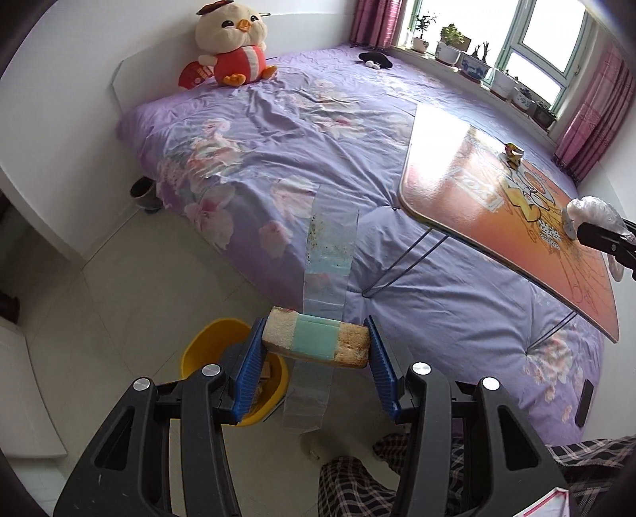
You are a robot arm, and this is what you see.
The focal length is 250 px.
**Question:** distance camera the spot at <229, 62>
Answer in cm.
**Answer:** ~70.3cm

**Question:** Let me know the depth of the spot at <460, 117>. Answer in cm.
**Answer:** ~99.8cm

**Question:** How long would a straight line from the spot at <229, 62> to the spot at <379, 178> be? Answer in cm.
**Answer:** ~80.2cm

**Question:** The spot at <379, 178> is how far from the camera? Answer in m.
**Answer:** ~0.623m

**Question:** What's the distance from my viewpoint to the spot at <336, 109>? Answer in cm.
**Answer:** ~79.6cm

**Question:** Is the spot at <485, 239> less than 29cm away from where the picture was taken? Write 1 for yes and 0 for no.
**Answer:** 1

